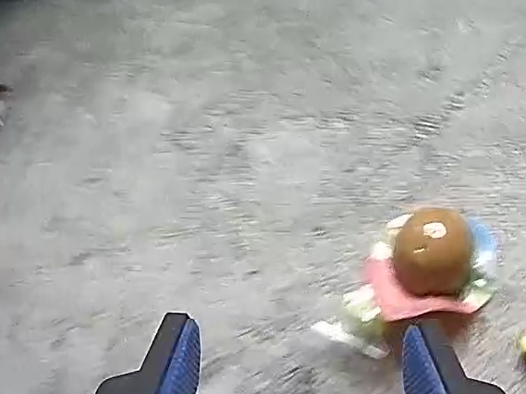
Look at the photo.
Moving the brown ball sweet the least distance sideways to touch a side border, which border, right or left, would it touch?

right

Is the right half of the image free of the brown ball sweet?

no

